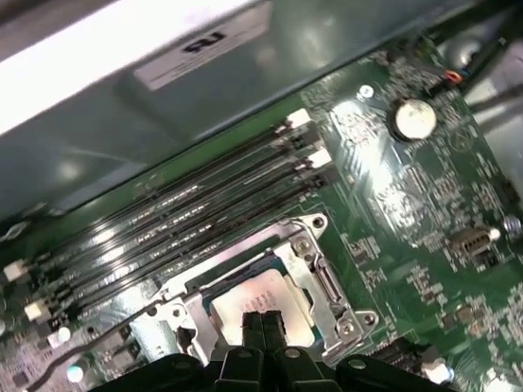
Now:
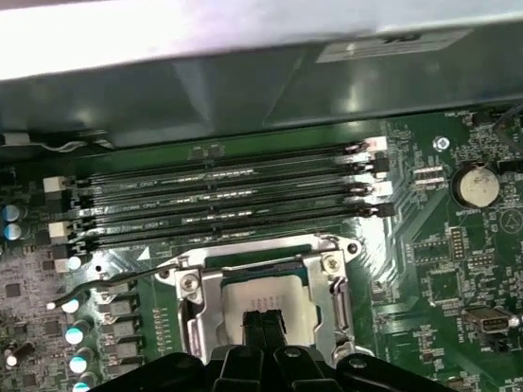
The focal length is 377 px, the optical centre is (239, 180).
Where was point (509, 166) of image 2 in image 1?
[436, 89]
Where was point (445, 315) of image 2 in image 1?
[431, 251]
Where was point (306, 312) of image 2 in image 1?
[296, 298]
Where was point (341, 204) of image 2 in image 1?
[292, 185]
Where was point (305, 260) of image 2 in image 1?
[277, 251]
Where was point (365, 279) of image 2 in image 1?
[342, 246]
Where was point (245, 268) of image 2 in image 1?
[223, 279]
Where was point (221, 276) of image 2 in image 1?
[201, 295]
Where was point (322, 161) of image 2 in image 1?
[258, 152]
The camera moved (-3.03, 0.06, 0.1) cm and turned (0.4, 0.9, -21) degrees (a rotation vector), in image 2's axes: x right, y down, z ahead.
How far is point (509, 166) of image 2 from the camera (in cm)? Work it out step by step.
Same point in image 1: (436, 89)
Lens distortion: small
Corrected for the turn = (436, 89) rotated by (-0.4, -0.9, 21) degrees = (447, 167)
Parallax in x = 447 - 509 = -62 px
Pixels from centre = 447 - 239 = 208 px
Depth = (focal length * move right - pixels from centre * move ahead) / parallax = (377 * (-3.03) - 208 * 0.1) / (-62) = (-1142.31 - 20.8) / (-62) = -1163.11 / (-62) = 18.8 cm
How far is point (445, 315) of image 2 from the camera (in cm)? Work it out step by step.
Same point in image 1: (431, 251)
Lens distortion: small
Corrected for the turn = (431, 251) rotated by (-0.4, -0.9, 21) degrees = (386, 316)
Parallax in x = 386 - 445 = -59 px
Pixels from centre = 386 - 239 = 147 px
Depth = (focal length * move right - pixels from centre * move ahead) / parallax = (377 * (-3.03) - 147 * 0.1) / (-59) = (-1142.31 - 14.7) / (-59) = -1157.01 / (-59) = 19.6 cm
